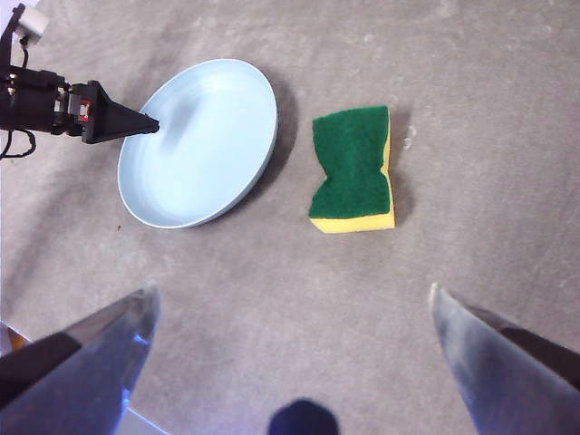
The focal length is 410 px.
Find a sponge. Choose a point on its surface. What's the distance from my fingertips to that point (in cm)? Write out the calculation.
Where the fingertips would meet: at (296, 295), depth ≈ 13.4 cm
Sponge: at (353, 199), depth ≈ 31.6 cm
Ahead = object depth − fingertip depth = 31.6 − 13.4 = 18.2 cm
Right of the fingertips ≈ 4.4 cm
Down from the fingertips ≈ -3.9 cm
Total distance = √(ahead² + right² + down²) = √(18.2² + 4.4² + (-3.9)²) = 19.1 cm
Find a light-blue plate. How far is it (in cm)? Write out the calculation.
Pixel: (186, 172)
Edges: (155, 225), (245, 62)
Size in the image = √((245 − 155)² + (225 − 62)²) = 186 px
Real size ≈ 19.6 cm
Depth = focal length × real size / size in the image = 410 × 19.6 / 186 = 43.2 cm
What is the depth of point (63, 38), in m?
0.68
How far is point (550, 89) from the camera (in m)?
0.32
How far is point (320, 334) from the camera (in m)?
0.33
